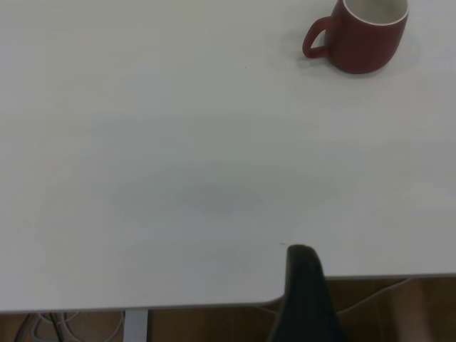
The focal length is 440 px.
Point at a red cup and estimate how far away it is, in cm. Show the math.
Pixel: (365, 28)
Edges: (306, 37), (401, 37)
Apparent span = 401 - 306 = 95 px
True span ≈ 11.0 cm
Distance = focal length × true span / apparent span = 440 × 11.0 / 95 = 50.9 cm
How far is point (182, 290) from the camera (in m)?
0.45
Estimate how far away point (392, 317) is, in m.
1.42
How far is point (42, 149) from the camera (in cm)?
51.8
